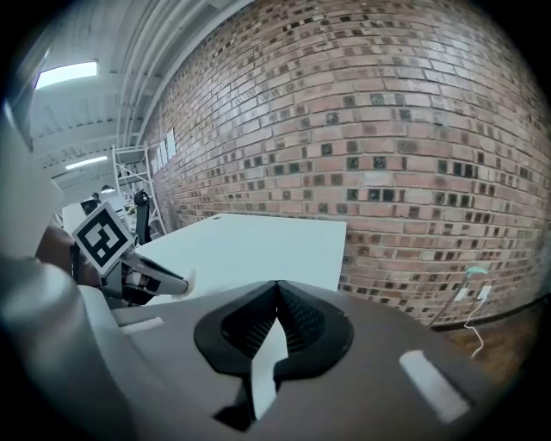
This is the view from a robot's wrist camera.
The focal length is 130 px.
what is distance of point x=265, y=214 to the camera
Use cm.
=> 70.4 centimetres
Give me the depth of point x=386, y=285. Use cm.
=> 47.6 centimetres
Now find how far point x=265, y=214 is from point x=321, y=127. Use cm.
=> 48.9 centimetres
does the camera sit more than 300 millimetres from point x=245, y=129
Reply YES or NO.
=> YES
